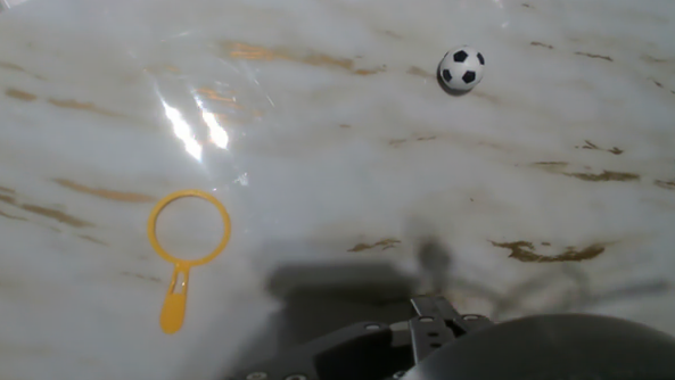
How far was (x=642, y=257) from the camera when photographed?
475 mm

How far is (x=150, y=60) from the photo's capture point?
1.294 ft

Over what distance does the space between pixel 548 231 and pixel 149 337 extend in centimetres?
34.4

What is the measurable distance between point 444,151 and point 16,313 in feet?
1.16

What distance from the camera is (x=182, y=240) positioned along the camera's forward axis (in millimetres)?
399

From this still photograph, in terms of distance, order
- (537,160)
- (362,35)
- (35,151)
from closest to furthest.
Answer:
(35,151) < (362,35) < (537,160)

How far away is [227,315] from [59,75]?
0.22 meters

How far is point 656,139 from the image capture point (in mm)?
476

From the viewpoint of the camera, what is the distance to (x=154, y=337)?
395 millimetres

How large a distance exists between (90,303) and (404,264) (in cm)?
24.6

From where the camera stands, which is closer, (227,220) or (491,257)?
(227,220)

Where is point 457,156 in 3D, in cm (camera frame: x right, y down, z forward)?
(10.3, -2.9, 44.1)

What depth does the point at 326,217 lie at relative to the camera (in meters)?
0.42

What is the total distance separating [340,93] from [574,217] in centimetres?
23.7

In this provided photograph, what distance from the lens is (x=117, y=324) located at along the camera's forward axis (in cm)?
39.1

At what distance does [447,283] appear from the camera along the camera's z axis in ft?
1.44

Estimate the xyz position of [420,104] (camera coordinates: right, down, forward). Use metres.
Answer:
(0.070, -0.073, 0.435)

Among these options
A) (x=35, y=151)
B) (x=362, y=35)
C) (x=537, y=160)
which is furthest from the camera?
(x=537, y=160)

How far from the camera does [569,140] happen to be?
1.509 ft

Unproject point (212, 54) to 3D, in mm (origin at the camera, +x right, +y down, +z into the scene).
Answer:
(-97, -106, 403)

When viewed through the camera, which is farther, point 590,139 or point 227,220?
point 590,139

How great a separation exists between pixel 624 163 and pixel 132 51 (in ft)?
1.42

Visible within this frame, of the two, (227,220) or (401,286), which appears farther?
(401,286)
